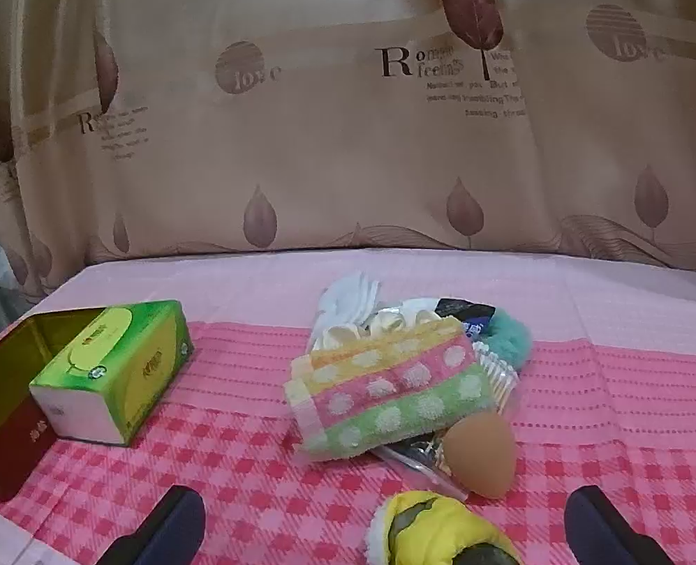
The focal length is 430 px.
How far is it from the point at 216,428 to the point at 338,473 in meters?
0.108

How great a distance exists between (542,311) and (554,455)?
0.652ft

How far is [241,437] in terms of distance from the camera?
0.293 m

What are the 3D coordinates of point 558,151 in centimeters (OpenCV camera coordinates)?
(25.3, -17.4, 47.2)

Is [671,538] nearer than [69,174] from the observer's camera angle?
Yes

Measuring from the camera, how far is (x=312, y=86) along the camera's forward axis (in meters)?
0.528

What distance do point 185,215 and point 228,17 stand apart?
310 millimetres

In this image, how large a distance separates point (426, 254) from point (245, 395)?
0.321 meters

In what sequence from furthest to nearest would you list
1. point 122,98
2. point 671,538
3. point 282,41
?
point 122,98 → point 282,41 → point 671,538

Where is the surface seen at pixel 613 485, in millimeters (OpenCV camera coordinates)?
(165, 120, 206)

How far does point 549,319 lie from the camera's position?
39.7cm

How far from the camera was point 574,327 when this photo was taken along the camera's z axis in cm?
37.7

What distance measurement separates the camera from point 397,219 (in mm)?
572

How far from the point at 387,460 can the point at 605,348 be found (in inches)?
9.31

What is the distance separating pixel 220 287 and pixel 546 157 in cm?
44.3

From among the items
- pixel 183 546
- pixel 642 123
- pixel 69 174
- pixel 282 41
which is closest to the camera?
pixel 183 546

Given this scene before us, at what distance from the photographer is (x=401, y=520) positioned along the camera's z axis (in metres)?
0.183

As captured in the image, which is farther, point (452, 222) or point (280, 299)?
point (452, 222)

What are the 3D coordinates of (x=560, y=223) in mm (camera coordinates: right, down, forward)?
(272, -86, 511)

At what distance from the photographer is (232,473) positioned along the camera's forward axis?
260 mm

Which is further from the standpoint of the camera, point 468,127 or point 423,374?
point 468,127

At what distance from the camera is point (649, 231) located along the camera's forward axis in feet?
1.584

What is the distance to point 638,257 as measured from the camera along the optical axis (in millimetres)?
500
